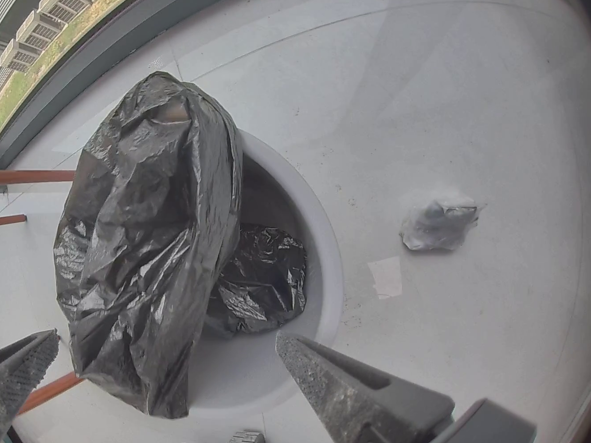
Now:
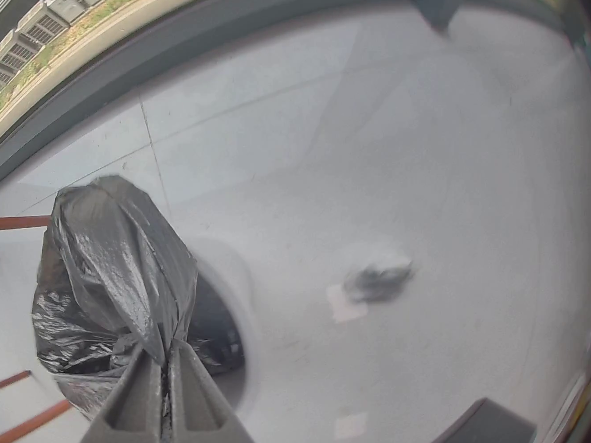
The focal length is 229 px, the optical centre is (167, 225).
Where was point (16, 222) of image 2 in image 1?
[44, 175]
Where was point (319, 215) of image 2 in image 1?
[371, 152]
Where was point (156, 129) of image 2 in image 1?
[189, 70]
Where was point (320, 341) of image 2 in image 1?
[372, 299]
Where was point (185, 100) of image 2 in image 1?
[219, 39]
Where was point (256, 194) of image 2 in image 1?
[301, 130]
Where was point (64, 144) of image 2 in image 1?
[91, 97]
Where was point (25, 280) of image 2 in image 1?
[53, 241]
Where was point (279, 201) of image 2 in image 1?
[327, 137]
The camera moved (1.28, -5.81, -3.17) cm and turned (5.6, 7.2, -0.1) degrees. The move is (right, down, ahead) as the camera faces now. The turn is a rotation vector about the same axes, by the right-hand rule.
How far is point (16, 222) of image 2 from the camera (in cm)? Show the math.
In image 1: (44, 175)
Lens distortion: too large to triangulate
Depth by eye: about 43.7 cm
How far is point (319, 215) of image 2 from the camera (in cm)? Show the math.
In image 1: (371, 152)
Lens distortion: too large to triangulate
Depth by eye: about 31.7 cm
